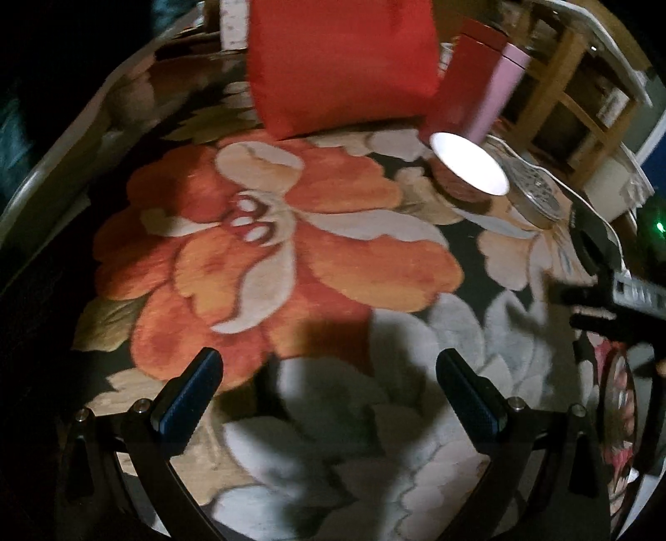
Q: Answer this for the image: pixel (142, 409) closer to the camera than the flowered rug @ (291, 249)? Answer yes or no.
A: yes
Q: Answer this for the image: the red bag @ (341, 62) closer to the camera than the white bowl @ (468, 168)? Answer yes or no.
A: yes
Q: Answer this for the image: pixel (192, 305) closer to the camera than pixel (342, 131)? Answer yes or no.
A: yes
